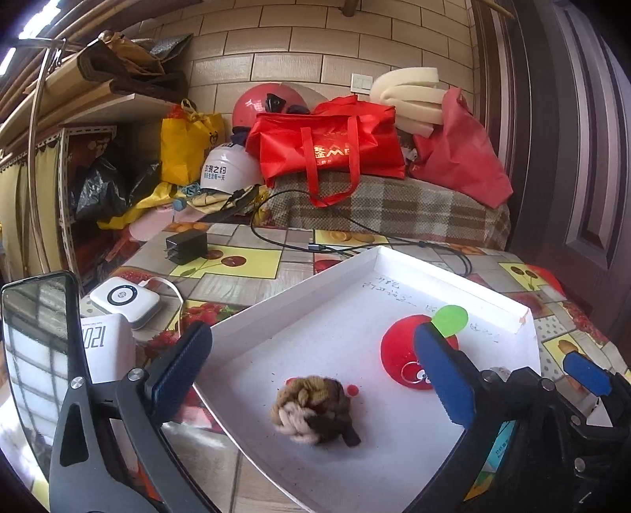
camera range to the black charger: 34.0 centimeters
white power bank visible: Yes
pixel column 431, row 66 depth value: 68.6 centimeters
white tray pixel: column 296, row 292
